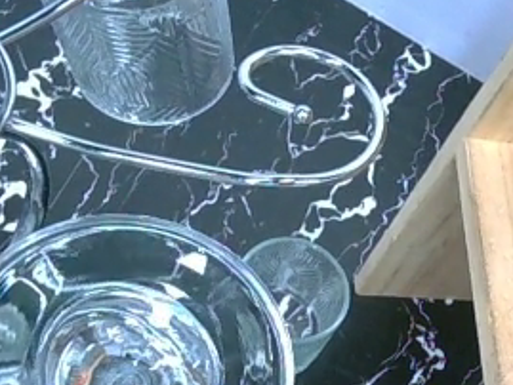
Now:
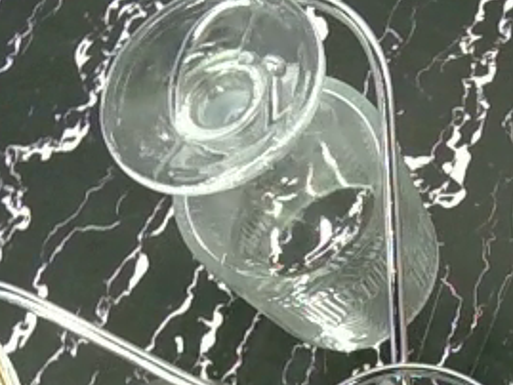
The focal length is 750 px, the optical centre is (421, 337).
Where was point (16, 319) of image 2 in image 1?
out of view
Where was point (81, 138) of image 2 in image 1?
out of view
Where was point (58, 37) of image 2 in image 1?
out of view
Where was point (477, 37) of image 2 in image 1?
out of view
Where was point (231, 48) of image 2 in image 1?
out of view
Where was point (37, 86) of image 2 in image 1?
out of view
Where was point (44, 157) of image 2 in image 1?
out of view
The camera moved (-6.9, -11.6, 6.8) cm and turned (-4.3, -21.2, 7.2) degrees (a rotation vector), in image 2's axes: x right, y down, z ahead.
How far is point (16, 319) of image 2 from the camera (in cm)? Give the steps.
In image 1: out of view, so can't triangulate
Depth ≈ 51.9 cm
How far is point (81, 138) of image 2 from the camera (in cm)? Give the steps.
In image 1: out of view, so can't triangulate
Depth ≈ 55.9 cm
